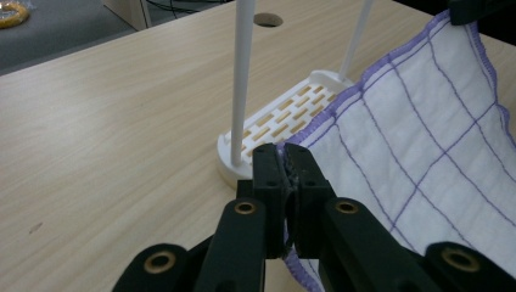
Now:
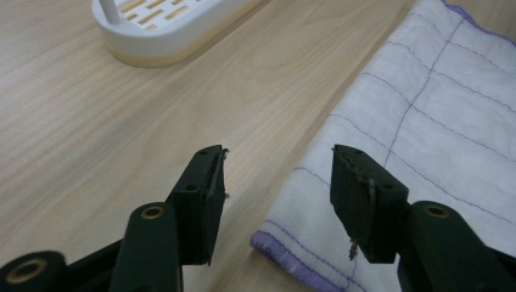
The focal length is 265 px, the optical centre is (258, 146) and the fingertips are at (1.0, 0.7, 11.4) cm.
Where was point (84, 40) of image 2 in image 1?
[202, 163]
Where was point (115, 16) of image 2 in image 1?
[237, 159]
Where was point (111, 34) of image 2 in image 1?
[231, 172]
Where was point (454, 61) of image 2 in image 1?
out of view
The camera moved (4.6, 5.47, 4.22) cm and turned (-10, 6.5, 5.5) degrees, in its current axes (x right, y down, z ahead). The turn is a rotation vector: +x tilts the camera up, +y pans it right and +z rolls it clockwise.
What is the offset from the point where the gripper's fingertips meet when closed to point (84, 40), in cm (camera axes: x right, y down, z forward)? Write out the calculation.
Same point in image 1: (202, 163)
Lens distortion: small
Corrected for the turn = (202, 163) rotated by (10, -6.5, -5.5) degrees = (169, 123)
Disparity in x = 169 - 84 = 85 px
Pixels from centre = 169 - 258 = -89 px
Depth = (focal length * move right - pixels from centre * move ahead) / disparity = (265 * 4.6 - (-89) * 4.22) / 85 = (1219 - (-375.58)) / 85 = 1594.58 / 85 = 18.8 cm
Right of the camera ≈ -12.5 cm
Down from the camera ≈ -7.6 cm
Offset = (right, down, depth) - fingertips = (-12.5, -7.6, 18.8) - (1.0, 0.7, 11.4) = (-13.5, -8.3, 7.4) cm
Between the fingers? no
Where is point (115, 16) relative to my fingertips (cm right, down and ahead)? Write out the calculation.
Same point in image 1: (237, 159)
Lens distortion: small
Corrected for the turn = (237, 159) rotated by (10, -6.5, -5.5) degrees = (205, 116)
Disparity in y = 116 - 16 = 100 px
Pixels from centre = 116 - 146 = -30 px
Depth = (focal length * move down - pixels from centre * move ahead) / disparity = (265 * 5.47 - (-30) * 4.22) / 100 = (1449.55 - (-126.6)) / 100 = 1576.15 / 100 = 15.8 cm
Right of the camera = (x - centre x) * depth / focal length = (115 - 258) * 15.8 / 265 = -8.5 cm
Down from the camera = (y - centre y) * depth / focal length = (16 - 146) * 15.8 / 265 = -7.8 cm
Offset = (right, down, depth) - fingertips = (-8.5, -7.8, 15.8) - (1.0, 0.7, 11.4) = (-9.5, -8.5, 4.4) cm
Between the fingers? no
